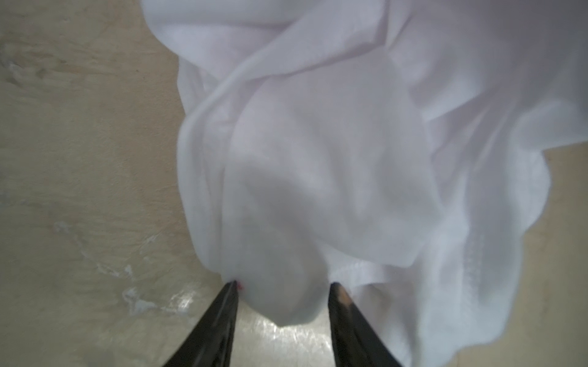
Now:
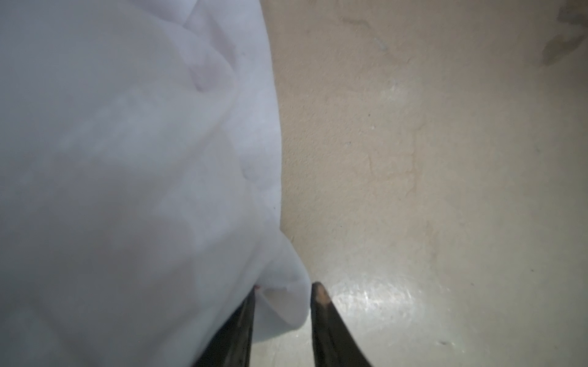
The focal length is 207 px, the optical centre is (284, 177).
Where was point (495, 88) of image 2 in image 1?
out of view
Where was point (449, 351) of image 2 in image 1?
out of view
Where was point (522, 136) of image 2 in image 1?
out of view
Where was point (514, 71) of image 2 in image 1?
out of view
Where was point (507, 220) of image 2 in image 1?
out of view
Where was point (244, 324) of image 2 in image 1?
on the gripper
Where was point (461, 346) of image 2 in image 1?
out of view
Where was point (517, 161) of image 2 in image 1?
out of view
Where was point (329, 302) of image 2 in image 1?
on the gripper
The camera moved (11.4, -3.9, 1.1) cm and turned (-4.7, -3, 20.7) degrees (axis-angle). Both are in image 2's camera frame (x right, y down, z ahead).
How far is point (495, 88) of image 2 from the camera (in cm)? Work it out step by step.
In image 1: out of view, so can't triangulate
Depth ≈ 13.1 cm
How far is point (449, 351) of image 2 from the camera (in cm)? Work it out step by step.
In image 1: out of view, so can't triangulate
Depth ≈ 12.6 cm
